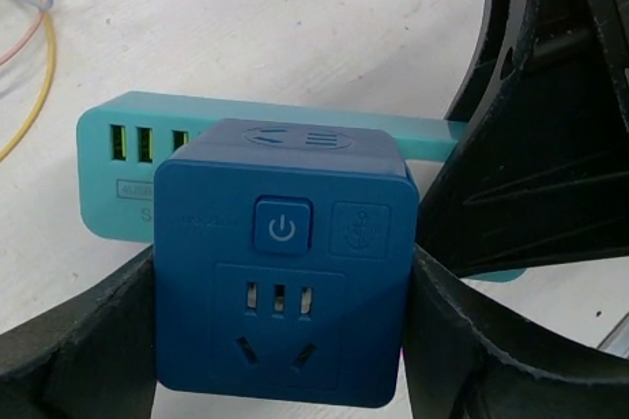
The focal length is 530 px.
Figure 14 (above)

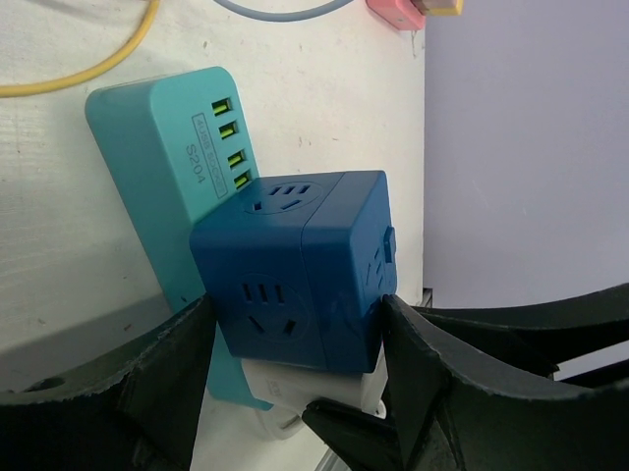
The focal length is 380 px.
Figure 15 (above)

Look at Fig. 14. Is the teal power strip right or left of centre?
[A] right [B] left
B
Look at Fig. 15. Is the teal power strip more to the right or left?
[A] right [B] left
B
